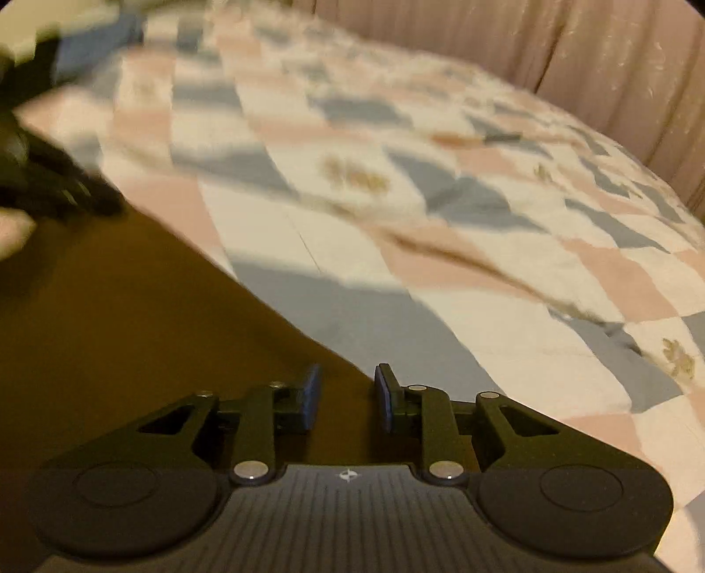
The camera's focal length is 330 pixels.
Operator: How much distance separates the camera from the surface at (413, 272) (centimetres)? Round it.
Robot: Approximately 27 centimetres.
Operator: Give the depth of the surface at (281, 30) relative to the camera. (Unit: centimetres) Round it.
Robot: 73 centimetres or so.
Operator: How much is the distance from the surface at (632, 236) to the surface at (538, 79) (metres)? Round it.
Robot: Roughly 1.30 metres.
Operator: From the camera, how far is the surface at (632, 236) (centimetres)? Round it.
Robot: It's about 38 centimetres away.
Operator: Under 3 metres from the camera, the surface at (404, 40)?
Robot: Yes
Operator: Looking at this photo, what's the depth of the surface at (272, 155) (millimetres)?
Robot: 349 millimetres or so.
